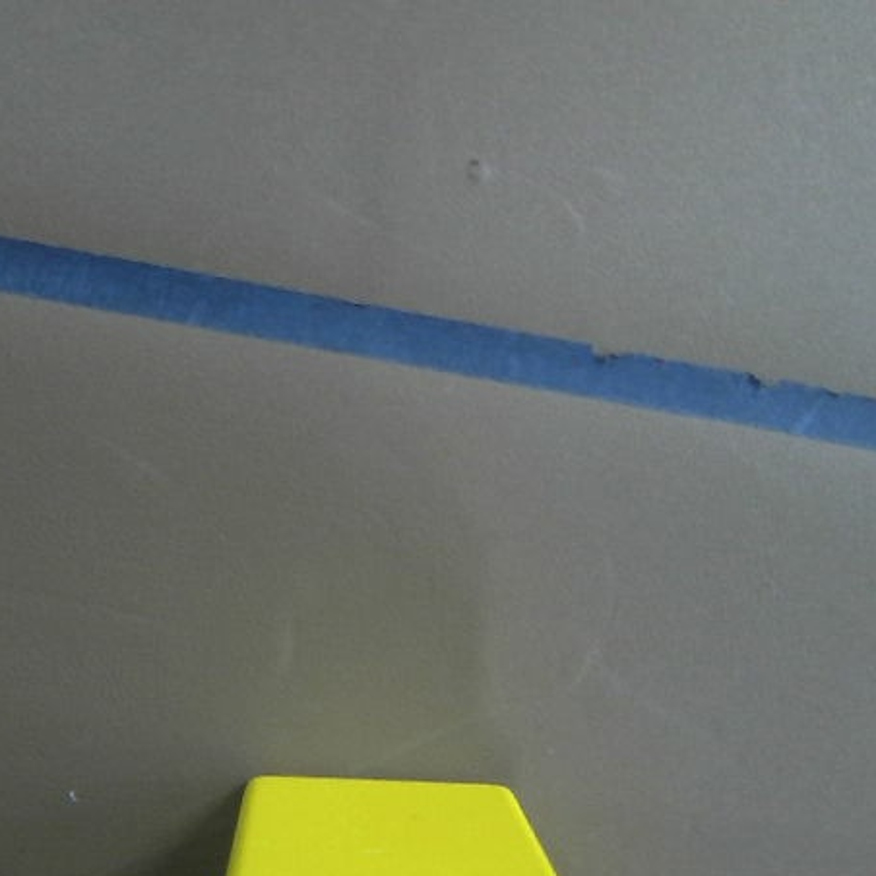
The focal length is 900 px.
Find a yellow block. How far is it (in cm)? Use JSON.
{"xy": [336, 853], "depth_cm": 13.6}
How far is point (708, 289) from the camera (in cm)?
17.0
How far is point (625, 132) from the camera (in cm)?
16.9
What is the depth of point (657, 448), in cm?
17.0
